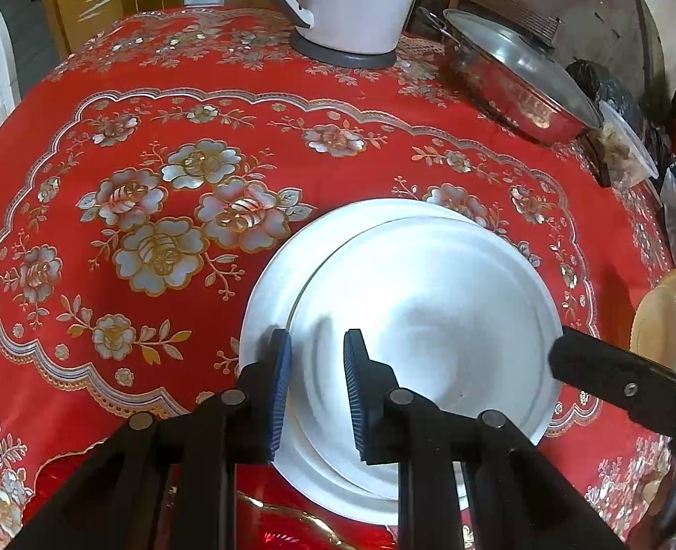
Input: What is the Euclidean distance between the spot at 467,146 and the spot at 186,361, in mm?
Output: 305mm
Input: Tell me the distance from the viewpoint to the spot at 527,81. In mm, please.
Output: 226mm
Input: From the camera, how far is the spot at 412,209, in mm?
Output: 152mm
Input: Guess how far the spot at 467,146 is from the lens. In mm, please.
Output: 272mm
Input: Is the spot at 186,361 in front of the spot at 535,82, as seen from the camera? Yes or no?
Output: Yes
